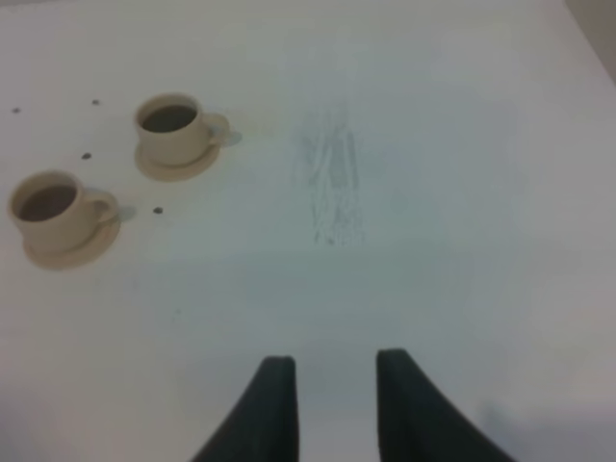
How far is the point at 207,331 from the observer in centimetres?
36.5

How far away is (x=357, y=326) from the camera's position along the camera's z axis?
0.36 m

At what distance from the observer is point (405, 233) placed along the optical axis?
15.67 inches

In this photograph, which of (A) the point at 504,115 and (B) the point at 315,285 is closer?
(B) the point at 315,285

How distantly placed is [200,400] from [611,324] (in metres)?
0.24

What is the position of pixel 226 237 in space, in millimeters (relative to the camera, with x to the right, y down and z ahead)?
(-56, 2, 411)

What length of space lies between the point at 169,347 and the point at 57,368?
6.9 centimetres

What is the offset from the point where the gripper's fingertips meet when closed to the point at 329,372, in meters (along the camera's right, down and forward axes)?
(0.009, 0.050, 0.221)

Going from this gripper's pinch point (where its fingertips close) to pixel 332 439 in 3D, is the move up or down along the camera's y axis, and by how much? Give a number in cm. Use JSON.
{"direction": "down", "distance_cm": 8.0}

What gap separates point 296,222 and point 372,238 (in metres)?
0.06

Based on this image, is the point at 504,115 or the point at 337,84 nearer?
the point at 504,115

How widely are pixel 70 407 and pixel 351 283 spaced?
11.37 inches

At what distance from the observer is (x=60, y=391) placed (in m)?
0.35

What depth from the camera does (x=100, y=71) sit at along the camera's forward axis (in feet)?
1.80

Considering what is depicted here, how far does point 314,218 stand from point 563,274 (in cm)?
16.6

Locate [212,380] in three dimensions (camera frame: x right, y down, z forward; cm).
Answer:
(-5.5, 8.6, 34.4)

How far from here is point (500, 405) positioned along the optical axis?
32.0 centimetres

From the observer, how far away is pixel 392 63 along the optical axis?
0.52 meters

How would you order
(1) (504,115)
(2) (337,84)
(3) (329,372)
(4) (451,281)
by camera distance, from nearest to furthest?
1. (3) (329,372)
2. (4) (451,281)
3. (1) (504,115)
4. (2) (337,84)

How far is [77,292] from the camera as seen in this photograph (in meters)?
0.39

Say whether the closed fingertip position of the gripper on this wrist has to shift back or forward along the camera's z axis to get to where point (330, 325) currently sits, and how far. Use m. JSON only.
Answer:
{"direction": "forward", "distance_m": 0.239}

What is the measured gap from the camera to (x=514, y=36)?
0.52 meters

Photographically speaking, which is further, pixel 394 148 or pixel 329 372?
pixel 394 148

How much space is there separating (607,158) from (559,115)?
2.07 inches

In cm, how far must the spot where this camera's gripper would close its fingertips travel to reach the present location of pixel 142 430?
24.1

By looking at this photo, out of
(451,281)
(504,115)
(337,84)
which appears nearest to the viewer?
(451,281)

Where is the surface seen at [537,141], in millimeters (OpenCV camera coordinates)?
(174, -71, 441)
